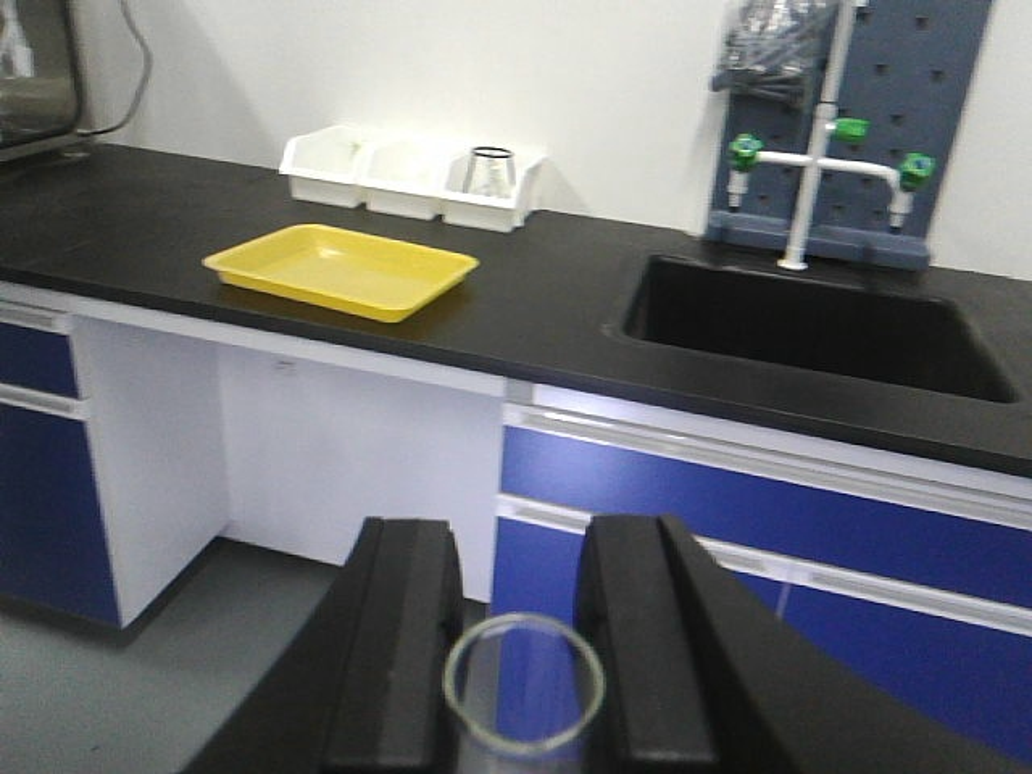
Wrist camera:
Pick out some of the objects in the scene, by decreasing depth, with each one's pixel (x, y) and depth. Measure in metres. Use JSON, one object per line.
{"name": "glass beaker", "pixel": [491, 171], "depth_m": 1.543}
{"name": "black sink", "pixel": [810, 324], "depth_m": 1.420}
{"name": "blue pegboard", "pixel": [910, 63], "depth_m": 1.391}
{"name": "yellow tray", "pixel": [378, 278], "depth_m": 1.230}
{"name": "white lab faucet", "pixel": [747, 152], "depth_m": 1.205}
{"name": "glass beaker", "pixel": [524, 692], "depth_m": 0.098}

